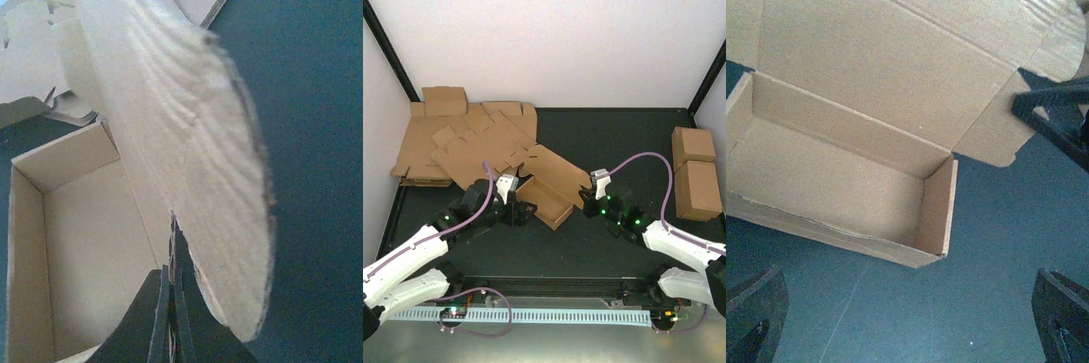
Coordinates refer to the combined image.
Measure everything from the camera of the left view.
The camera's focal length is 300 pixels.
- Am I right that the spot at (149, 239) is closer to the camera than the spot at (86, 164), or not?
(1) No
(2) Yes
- 2
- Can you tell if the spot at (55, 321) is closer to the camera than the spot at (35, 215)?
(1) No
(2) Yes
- 2
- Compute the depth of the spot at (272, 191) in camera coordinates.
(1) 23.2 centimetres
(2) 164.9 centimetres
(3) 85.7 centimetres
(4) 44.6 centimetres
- 1
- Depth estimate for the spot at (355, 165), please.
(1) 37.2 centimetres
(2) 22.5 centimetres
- 2
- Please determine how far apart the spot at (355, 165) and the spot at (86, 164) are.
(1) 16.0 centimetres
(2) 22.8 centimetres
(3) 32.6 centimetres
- 2
